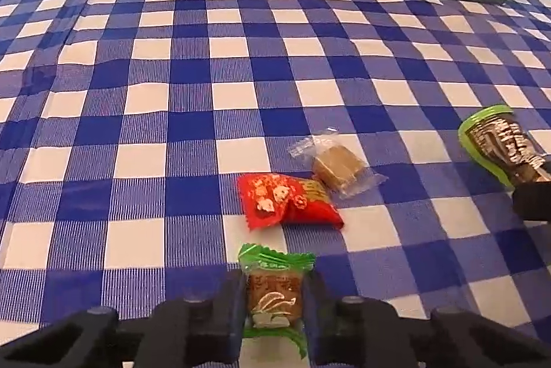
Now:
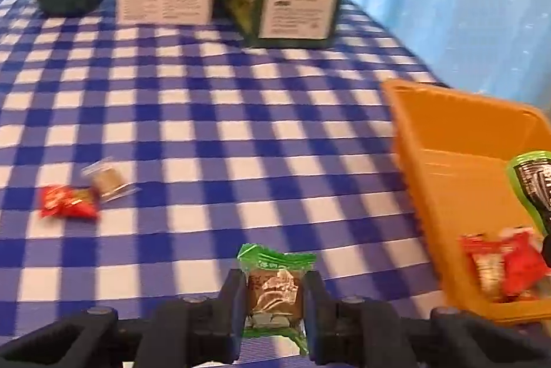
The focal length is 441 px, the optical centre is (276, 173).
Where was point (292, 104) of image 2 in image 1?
[502, 65]
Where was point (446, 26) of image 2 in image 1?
out of view
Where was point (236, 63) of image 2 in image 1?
[420, 13]
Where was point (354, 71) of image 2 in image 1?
[539, 31]
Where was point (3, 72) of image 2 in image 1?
[116, 15]
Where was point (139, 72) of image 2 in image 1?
[310, 16]
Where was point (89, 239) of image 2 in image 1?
[333, 258]
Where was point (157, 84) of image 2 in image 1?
[341, 31]
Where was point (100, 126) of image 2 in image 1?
[287, 84]
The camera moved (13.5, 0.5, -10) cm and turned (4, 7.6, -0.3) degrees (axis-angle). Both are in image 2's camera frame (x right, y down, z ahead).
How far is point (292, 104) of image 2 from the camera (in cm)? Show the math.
Same point in image 1: (502, 65)
Lens distortion: too large to triangulate
Depth ≈ 47.0 cm
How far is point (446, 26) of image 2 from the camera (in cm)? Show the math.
Same point in image 1: out of view, so can't triangulate
Depth ≈ 89.0 cm
